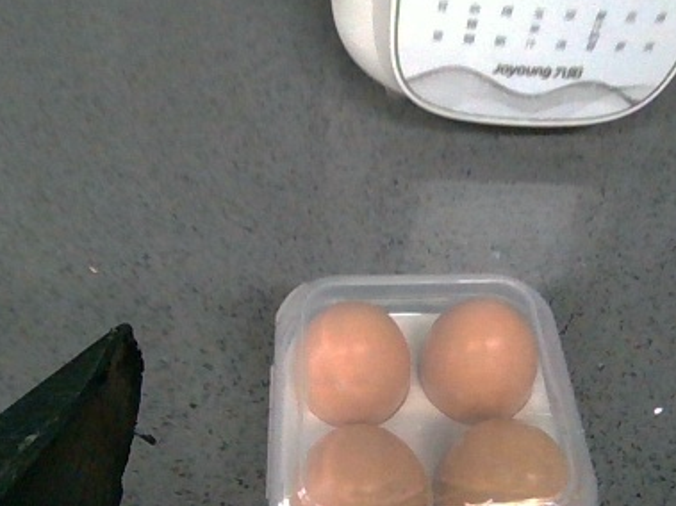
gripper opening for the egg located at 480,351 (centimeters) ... 3.9
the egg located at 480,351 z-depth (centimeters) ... 23.9
